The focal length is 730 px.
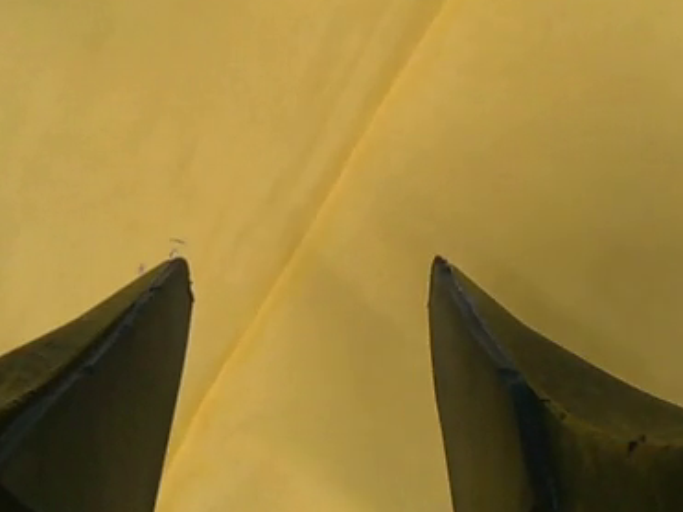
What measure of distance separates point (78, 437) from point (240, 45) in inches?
5.71

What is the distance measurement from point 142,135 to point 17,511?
0.162 metres

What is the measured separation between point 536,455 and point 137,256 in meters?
0.182

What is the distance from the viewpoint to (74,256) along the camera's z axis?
23.5 cm

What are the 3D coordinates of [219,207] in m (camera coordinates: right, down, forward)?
(-0.038, -0.015, 0.223)

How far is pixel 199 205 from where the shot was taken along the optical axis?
0.224m

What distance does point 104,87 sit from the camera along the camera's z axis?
21.5 centimetres

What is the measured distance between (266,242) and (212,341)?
3.9cm

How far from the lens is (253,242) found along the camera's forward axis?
0.226 metres

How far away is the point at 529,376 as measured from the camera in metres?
0.089

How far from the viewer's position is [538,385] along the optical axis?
8.5 cm

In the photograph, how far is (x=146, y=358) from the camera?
11.5 centimetres

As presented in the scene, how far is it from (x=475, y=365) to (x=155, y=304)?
54 millimetres

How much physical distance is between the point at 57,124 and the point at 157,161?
0.033 meters

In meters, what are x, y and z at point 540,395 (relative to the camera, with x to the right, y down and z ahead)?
(0.022, 0.015, 0.082)

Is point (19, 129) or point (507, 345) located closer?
point (507, 345)

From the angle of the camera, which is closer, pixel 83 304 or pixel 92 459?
pixel 92 459

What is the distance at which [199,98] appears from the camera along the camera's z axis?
0.699ft

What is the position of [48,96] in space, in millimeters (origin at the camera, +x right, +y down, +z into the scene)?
(-90, -49, 218)

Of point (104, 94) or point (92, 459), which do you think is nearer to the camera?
point (92, 459)

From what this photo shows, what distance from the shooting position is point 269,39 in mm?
205
